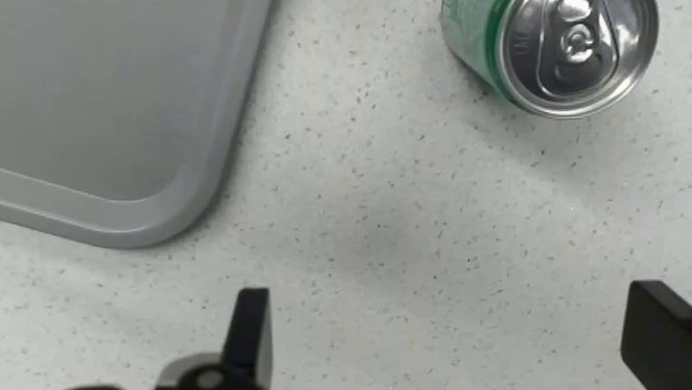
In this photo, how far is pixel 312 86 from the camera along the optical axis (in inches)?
12.88

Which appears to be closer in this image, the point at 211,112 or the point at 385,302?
the point at 211,112

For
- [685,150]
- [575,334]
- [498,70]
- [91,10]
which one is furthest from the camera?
[575,334]

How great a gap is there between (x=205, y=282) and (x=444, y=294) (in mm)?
134

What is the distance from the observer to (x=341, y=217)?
0.351 metres

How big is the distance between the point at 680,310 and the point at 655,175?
22.9cm

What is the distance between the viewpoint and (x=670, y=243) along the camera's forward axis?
363 millimetres

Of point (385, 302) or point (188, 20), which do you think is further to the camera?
point (385, 302)

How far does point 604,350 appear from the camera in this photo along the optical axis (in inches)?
15.22

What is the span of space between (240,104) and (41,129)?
101 millimetres

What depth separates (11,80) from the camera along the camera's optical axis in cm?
31.7

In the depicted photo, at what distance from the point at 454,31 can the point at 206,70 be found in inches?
4.71

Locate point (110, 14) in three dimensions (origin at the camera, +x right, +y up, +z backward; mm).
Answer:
(-110, 83, -310)

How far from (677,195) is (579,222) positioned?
0.051 m

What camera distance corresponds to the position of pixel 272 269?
0.360 meters

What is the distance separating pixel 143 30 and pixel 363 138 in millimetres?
117

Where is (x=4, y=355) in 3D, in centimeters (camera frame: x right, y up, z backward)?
(-19.8, -9.3, -37.0)

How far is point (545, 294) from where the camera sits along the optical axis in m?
0.372

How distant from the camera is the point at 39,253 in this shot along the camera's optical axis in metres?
0.350

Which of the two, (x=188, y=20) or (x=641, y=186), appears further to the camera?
(x=641, y=186)

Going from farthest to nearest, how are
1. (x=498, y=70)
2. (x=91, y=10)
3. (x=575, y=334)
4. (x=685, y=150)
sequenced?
(x=575, y=334), (x=685, y=150), (x=91, y=10), (x=498, y=70)

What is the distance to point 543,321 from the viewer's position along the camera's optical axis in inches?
14.92

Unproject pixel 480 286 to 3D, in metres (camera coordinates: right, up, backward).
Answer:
(0.075, -0.052, -0.369)
